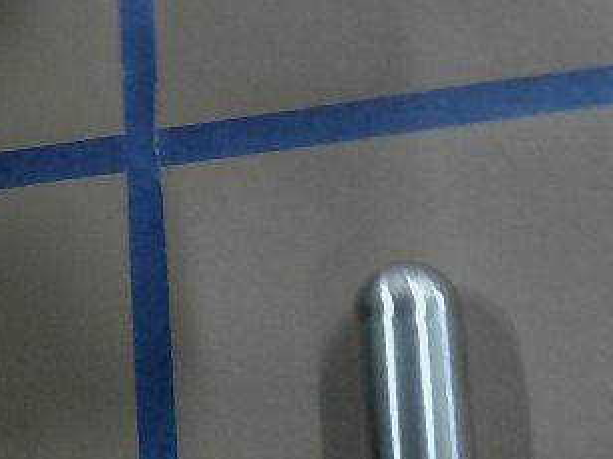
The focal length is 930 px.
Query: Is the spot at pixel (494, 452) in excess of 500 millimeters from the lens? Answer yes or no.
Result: no
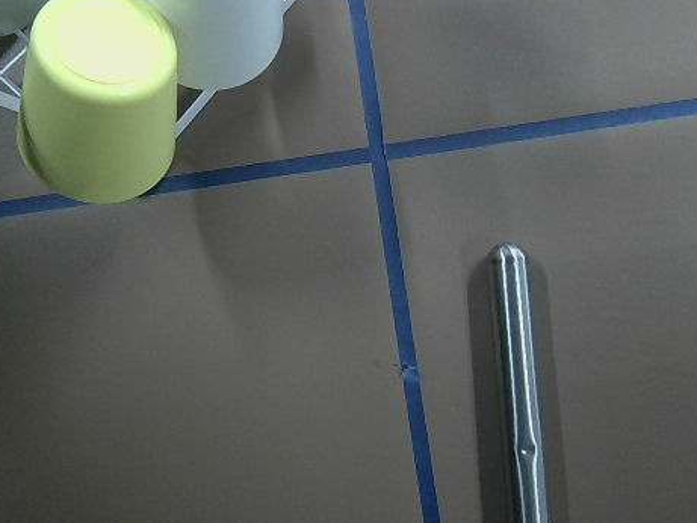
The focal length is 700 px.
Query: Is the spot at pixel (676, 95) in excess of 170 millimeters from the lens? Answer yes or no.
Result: yes
